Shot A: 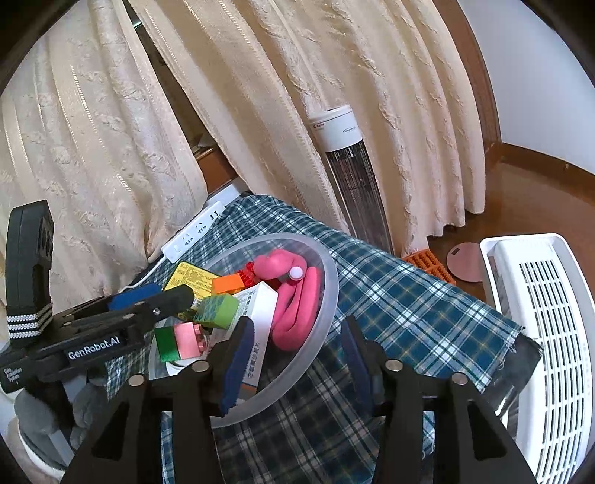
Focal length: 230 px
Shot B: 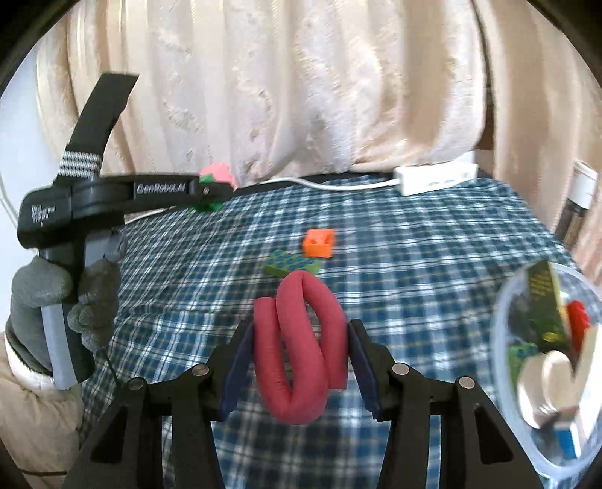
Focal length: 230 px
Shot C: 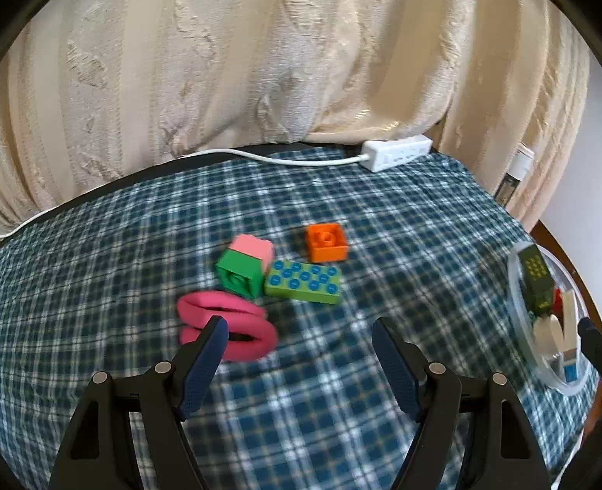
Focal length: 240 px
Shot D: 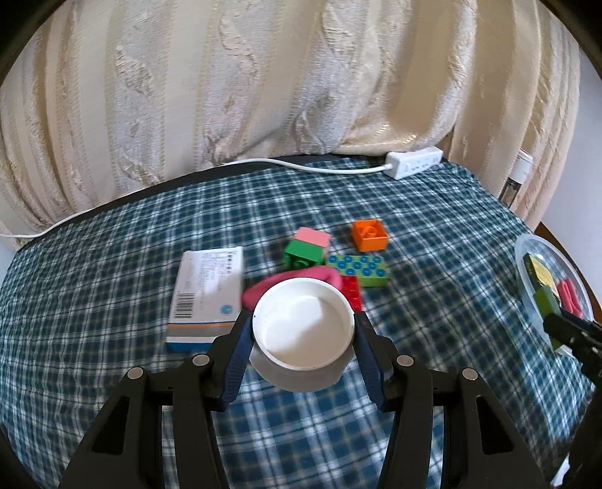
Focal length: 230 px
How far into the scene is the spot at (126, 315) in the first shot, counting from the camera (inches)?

3.9

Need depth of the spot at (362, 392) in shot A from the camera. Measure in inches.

2.9

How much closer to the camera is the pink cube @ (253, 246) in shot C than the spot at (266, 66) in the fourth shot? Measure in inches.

3.0

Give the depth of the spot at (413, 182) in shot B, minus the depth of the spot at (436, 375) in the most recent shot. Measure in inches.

10.7

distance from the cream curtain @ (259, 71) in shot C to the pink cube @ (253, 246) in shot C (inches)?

8.9

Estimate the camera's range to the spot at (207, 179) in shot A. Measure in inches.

22.0

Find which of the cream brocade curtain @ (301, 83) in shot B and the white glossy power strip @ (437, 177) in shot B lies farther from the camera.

white glossy power strip

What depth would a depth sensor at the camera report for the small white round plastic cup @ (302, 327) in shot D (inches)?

4.4

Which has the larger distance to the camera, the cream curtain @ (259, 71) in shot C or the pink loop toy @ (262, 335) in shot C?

cream curtain

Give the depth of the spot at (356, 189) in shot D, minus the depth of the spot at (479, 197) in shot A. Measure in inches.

-24.1

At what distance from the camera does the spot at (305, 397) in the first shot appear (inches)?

5.7

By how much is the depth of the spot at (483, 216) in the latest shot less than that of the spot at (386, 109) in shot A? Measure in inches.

9.4

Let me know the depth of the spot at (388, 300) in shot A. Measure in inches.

6.8

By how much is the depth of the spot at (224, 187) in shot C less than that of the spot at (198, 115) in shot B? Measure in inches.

3.2

